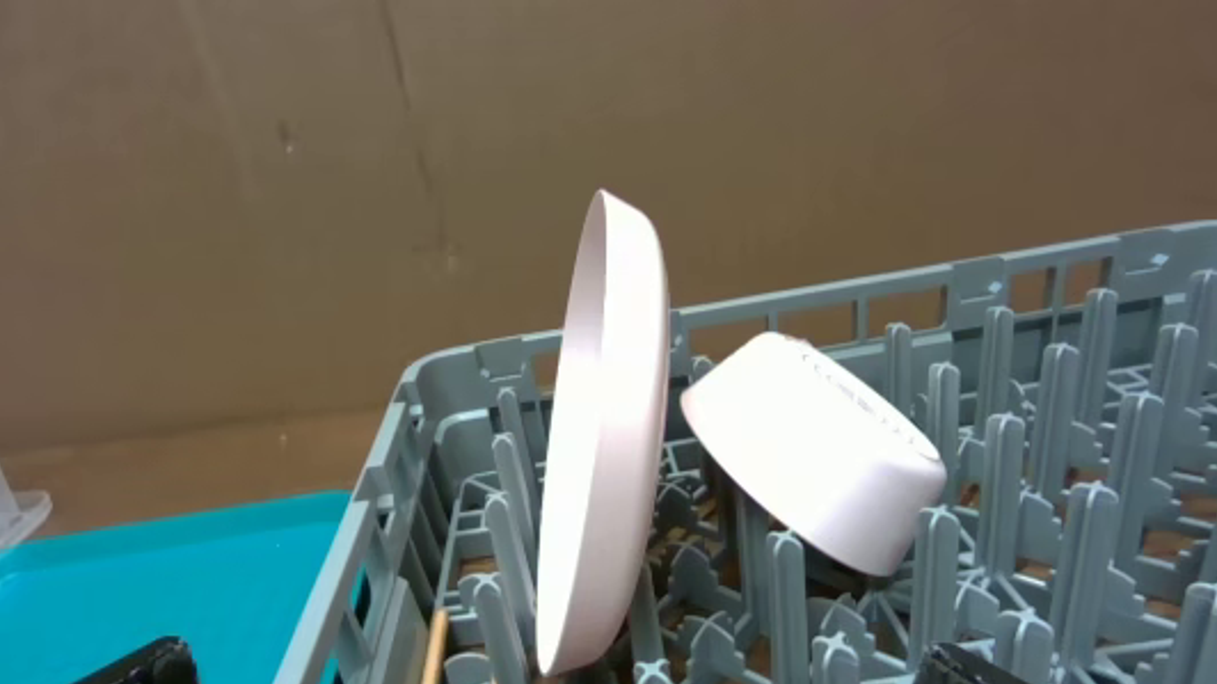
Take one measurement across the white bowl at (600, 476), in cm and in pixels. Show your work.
Actual size ≈ 14.8 cm
Edge pixels: (579, 663), (632, 209)
Size in the image = √((632 - 579)² + (663 - 209)²) = 457 px
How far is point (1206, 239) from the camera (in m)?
0.413
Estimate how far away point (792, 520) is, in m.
0.280
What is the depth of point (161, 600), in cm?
44.7
